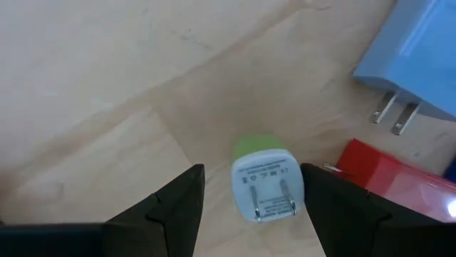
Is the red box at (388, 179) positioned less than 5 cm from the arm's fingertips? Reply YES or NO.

NO

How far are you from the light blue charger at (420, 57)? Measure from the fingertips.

87 mm

